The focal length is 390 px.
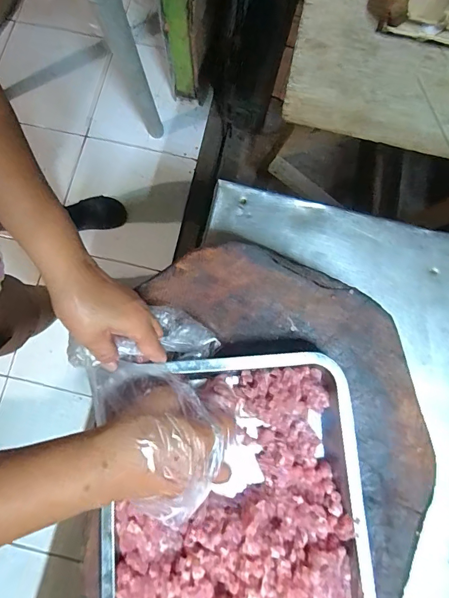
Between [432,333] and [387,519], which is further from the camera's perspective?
[432,333]

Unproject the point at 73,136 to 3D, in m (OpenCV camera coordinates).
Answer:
(-0.518, -0.565, 1.185)

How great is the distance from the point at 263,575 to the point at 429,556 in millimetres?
290

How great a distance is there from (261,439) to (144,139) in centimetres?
105.0

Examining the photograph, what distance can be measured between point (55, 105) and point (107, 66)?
0.22 metres

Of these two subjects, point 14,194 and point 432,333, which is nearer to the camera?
point 14,194

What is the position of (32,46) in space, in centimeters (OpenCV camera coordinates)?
(-68.8, -90.1, 115.6)

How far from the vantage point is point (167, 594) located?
443mm

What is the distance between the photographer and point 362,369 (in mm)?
484

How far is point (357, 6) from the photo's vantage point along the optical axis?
43.3cm

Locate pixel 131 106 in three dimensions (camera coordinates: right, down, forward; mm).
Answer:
(-323, -669, 1176)

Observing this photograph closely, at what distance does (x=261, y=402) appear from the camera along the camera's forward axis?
0.44 m

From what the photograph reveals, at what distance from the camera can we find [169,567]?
1.471 feet

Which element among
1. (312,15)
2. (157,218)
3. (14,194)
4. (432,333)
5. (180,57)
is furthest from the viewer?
(157,218)

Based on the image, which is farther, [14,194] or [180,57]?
[180,57]

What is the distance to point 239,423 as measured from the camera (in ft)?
1.57

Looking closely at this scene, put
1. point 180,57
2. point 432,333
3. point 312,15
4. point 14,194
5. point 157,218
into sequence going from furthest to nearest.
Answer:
point 157,218, point 180,57, point 432,333, point 312,15, point 14,194

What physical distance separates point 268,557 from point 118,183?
1.07 metres

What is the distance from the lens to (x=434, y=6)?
373 mm

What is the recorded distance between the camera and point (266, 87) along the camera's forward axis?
104.7 cm

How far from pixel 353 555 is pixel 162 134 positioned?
1.14 meters

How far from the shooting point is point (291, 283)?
478mm

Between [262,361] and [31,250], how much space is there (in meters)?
0.26
